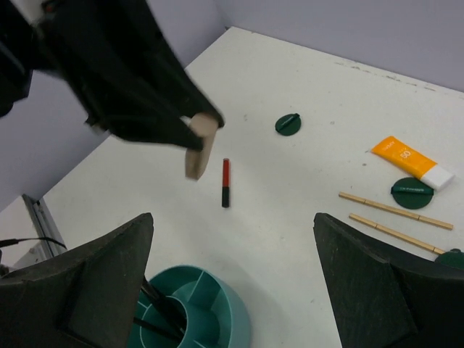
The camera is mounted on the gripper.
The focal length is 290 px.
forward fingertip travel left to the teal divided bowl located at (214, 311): 4 centimeters
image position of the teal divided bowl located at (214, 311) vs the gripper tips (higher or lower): lower
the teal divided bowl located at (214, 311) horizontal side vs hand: left
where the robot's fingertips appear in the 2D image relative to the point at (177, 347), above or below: above
